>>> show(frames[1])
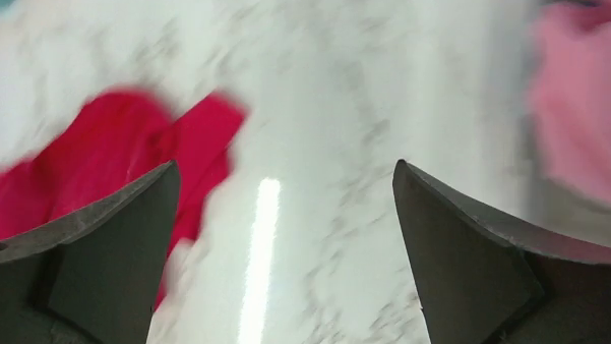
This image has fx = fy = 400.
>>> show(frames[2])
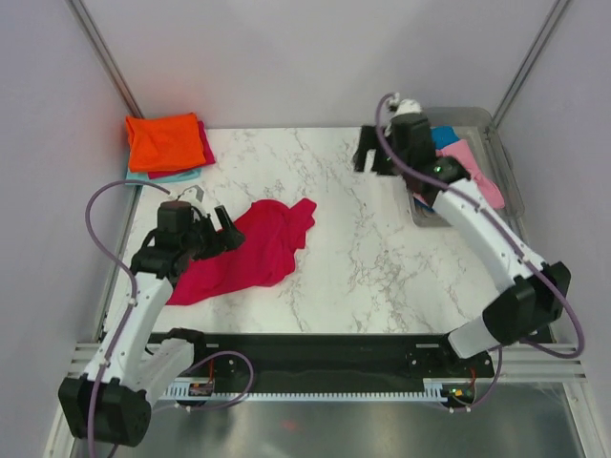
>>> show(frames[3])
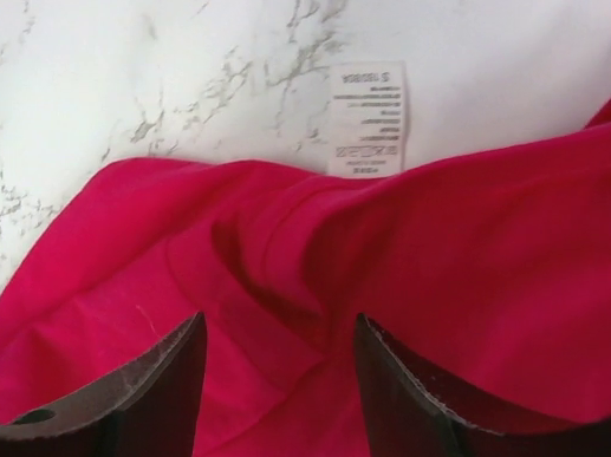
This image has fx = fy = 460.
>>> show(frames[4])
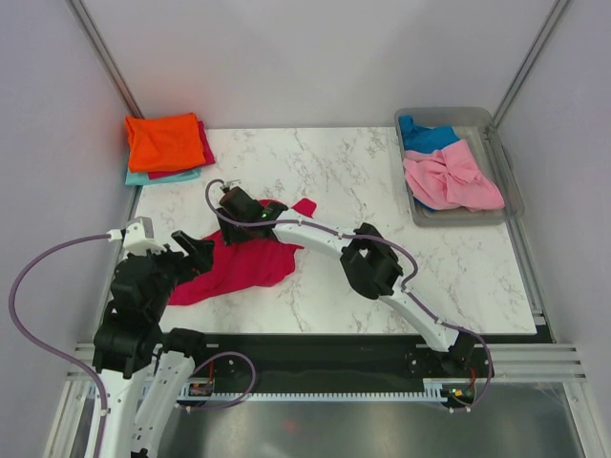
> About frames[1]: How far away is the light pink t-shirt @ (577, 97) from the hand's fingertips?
0.230 m
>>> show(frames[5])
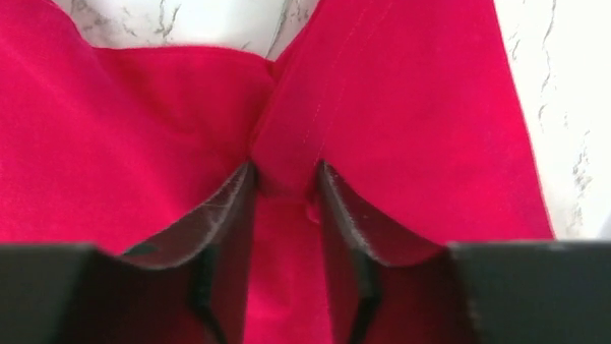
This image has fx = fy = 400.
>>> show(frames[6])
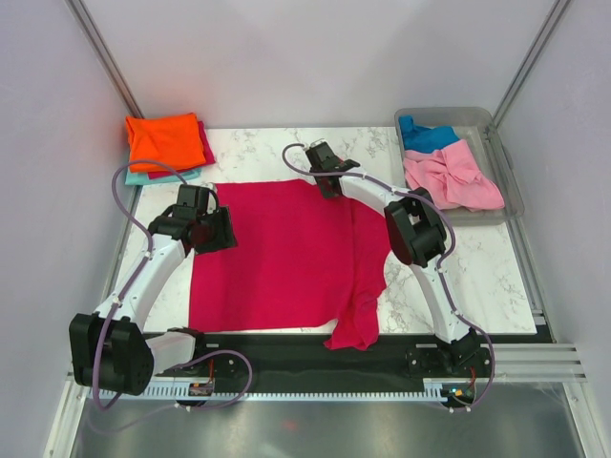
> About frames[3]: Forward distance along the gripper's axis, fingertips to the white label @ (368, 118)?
0.060 m
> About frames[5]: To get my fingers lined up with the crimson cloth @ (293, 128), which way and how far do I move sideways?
right: 0.003 m
